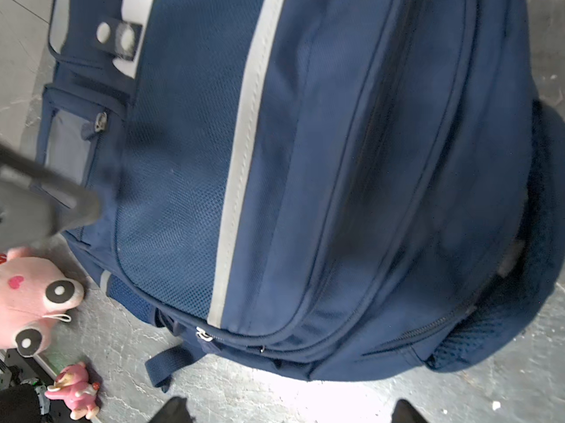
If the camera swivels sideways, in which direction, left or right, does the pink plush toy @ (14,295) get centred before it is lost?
Left
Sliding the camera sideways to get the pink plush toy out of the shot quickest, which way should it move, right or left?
Right
